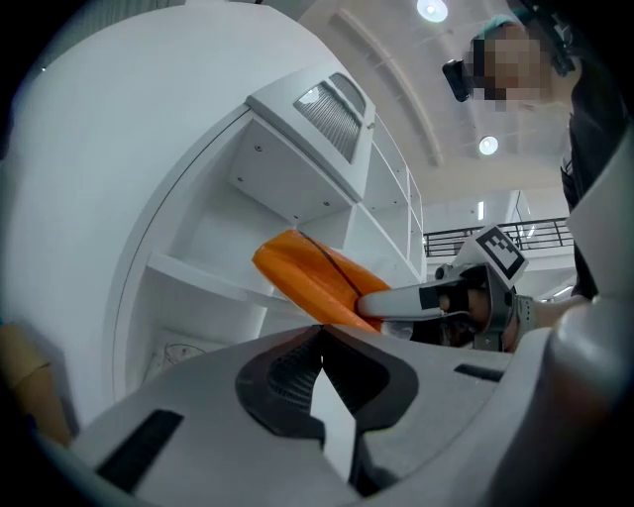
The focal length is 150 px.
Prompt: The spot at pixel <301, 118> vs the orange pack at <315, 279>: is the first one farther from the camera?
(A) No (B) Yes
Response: B

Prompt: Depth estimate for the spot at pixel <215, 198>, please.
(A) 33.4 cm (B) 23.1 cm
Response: A

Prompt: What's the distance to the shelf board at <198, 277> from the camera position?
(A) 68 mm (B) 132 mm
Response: B

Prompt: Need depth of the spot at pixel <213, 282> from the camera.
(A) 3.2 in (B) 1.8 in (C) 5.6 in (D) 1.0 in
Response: C

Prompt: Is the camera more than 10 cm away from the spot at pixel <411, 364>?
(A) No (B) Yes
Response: A

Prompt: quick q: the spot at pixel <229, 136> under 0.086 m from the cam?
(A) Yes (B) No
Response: B

